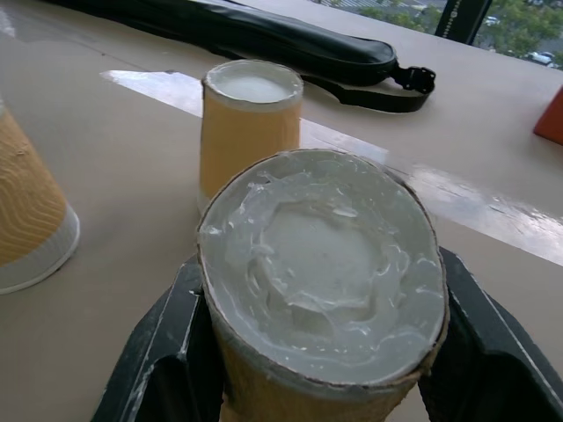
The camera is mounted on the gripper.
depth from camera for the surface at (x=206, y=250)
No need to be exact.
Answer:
It's 0.07 m away.
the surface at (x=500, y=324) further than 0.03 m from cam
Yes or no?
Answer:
Yes.
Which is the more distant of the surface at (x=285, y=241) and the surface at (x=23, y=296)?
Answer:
It's the surface at (x=23, y=296).
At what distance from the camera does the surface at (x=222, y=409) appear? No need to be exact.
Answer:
It's 0.08 m away.
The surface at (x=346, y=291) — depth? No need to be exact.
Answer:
0.07 m.
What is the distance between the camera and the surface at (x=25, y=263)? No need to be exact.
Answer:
0.17 m, roughly.
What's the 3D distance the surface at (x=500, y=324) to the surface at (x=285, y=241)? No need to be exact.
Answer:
Somewhere around 0.04 m.
